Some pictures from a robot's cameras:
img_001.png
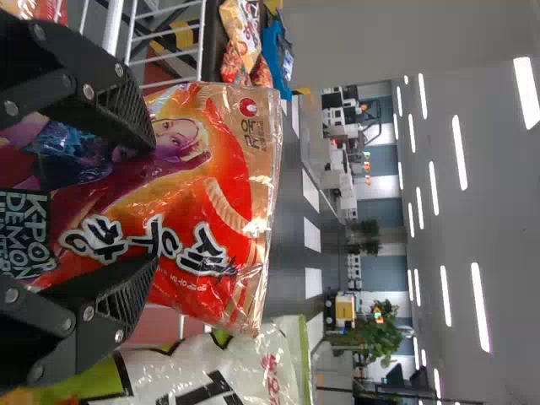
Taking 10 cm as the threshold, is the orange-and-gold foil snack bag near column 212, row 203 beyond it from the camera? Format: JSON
{"answer": true}

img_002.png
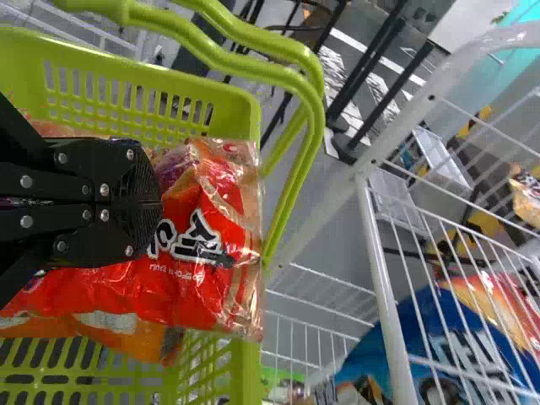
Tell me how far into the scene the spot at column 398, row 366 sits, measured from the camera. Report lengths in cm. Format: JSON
{"answer_cm": 19.3}

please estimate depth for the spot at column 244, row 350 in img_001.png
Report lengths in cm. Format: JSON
{"answer_cm": 20.0}

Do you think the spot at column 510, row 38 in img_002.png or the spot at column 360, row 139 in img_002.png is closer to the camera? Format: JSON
{"answer": "spot at column 510, row 38 in img_002.png"}

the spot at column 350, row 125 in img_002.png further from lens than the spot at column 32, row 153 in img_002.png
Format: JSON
{"answer": true}

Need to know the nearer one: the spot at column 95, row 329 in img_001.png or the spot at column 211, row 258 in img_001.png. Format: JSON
{"answer": "spot at column 95, row 329 in img_001.png"}

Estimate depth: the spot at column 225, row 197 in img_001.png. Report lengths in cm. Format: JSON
{"answer_cm": 16.2}

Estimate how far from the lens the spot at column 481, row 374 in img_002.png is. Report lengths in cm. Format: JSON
{"answer_cm": 29.3}

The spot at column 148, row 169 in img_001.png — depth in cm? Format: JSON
{"answer_cm": 16.1}

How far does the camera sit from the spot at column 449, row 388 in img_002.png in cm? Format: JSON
{"answer_cm": 30.1}

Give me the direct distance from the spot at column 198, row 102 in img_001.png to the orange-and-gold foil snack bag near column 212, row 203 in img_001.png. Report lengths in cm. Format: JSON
{"answer_cm": 6.1}

